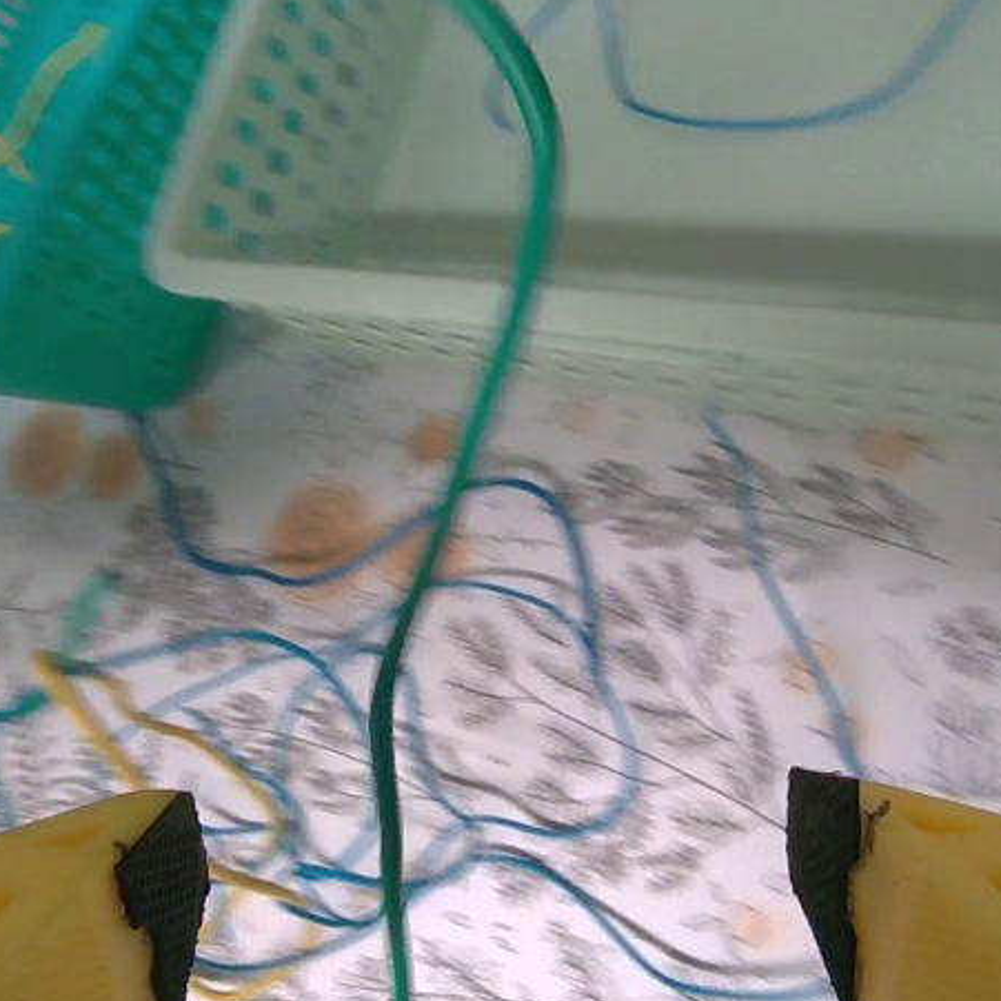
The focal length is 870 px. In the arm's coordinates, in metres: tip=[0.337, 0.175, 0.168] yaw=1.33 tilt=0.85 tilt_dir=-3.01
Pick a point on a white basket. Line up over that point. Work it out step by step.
White basket: at (342, 196)
Going straight down, the gripper lands at: (721, 806)
Gap right in the picture ≈ -0.107 m
Gap up in the picture ≈ 0.204 m
Picture right, in the arm's axes = (cos(yaw), sin(yaw)) = (cos(1.33), sin(1.33)) = (0.238, 0.971)
Picture up, in the arm's axes = (-sin(yaw), cos(yaw)) = (-0.971, 0.238)
Move = gap right × picture right + gap up × picture up = -0.107 × (0.238, 0.971) + 0.204 × (-0.971, 0.238) = (-0.224, -0.055) m
Target = tip + move = (0.337, 0.175) + (-0.224, -0.055) = (0.113, 0.120) m
Distance to move = √((-0.224)² + (-0.055)²) = 0.231 m
Lined up already (within 0.02 m)? 0.231 ≥ 0.02, so no
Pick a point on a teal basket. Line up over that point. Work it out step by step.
Teal basket: at (56, 314)
Going straight down, the gripper lands at: (721, 806)
Gap right in the picture ≈ -0.171 m
Gap up in the picture ≈ 0.142 m
Picture right, in the arm's axes = (cos(yaw), sin(yaw)) = (cos(1.33), sin(1.33)) = (0.238, 0.971)
Picture up, in the arm's axes = (-sin(yaw), cos(yaw)) = (-0.971, 0.238)
Move = gap right × picture right + gap up × picture up = -0.171 × (0.238, 0.971) + 0.142 × (-0.971, 0.238) = (-0.179, -0.132) m
Target = tip + move = (0.337, 0.175) + (-0.179, -0.132) = (0.158, 0.043) m
Distance to move = √((-0.179)² + (-0.132)²) = 0.222 m
Lined up already (within 0.02 m)? 0.222 ≥ 0.02, so no
